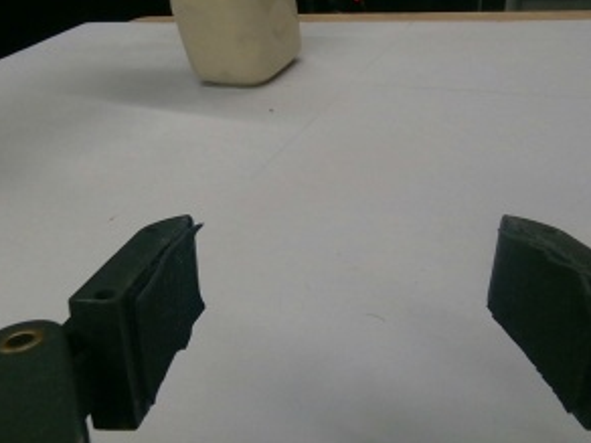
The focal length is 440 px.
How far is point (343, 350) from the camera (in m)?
0.158
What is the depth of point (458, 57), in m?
0.336
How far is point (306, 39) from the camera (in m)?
0.431
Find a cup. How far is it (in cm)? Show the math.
Location: (235, 37)
Opposite edges: (181, 38), (300, 38)
Span in pixels = 300 - 181 = 119 px
Real span ≈ 9.7 cm
Depth = focal length * real span / span in pixels = 440 * 9.7 / 119 = 35.9 cm
